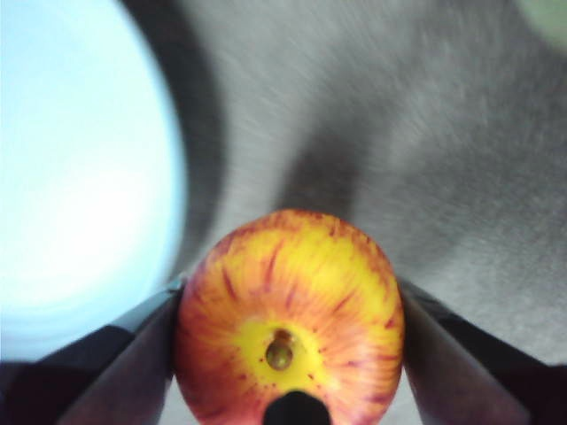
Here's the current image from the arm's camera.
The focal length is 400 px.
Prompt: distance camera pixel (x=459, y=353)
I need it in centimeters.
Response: Estimated at 8.7 cm.

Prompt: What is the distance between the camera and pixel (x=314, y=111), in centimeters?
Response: The camera is 16.7 cm from pixel (x=314, y=111).

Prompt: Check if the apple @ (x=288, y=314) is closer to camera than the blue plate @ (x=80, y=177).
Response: yes

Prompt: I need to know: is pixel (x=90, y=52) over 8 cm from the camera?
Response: yes

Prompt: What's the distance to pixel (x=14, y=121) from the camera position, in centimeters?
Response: Its depth is about 17.5 cm.

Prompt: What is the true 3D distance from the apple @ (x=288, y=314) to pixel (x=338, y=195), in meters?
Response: About 0.083 m.

